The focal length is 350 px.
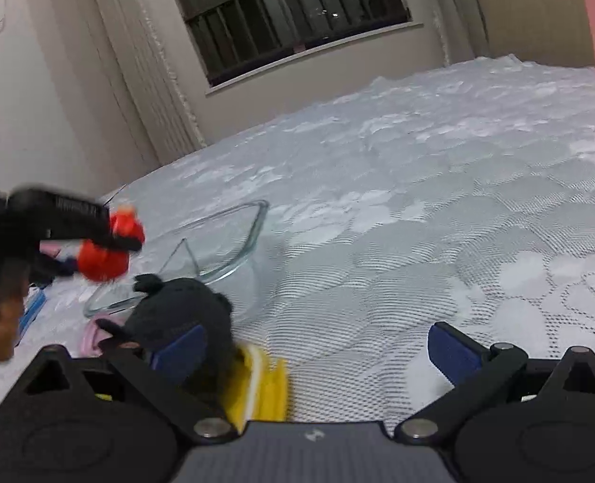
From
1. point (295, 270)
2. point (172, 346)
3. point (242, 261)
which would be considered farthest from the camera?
point (295, 270)

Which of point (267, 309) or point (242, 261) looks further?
point (267, 309)

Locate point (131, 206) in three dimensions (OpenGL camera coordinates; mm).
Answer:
(-491, 103, -956)

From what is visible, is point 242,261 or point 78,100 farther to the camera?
point 78,100

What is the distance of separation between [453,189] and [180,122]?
208.6cm

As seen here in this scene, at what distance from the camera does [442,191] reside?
0.345 m

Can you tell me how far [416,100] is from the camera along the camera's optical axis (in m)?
0.764

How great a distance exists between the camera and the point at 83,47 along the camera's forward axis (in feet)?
5.295

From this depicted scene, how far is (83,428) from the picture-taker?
49 mm

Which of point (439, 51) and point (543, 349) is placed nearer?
point (543, 349)

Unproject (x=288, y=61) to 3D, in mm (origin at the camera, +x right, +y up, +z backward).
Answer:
(-69, 1114, -1988)

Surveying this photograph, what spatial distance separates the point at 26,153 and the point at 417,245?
1.575 meters

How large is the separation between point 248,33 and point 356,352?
2295 mm

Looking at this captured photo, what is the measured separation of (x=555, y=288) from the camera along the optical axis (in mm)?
176

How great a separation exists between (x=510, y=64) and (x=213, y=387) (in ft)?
3.814

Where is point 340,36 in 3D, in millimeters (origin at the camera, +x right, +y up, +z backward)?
(254, 1292, -1943)

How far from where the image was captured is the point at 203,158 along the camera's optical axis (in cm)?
114.1

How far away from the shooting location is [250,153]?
2.904ft

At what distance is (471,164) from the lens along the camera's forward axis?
1.222 ft

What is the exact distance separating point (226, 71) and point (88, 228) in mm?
2146

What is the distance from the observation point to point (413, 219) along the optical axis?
0.321 meters

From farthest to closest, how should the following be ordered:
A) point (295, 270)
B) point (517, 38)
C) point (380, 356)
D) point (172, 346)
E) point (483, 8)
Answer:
1. point (483, 8)
2. point (517, 38)
3. point (295, 270)
4. point (380, 356)
5. point (172, 346)

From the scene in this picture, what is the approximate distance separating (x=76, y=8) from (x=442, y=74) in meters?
2.171
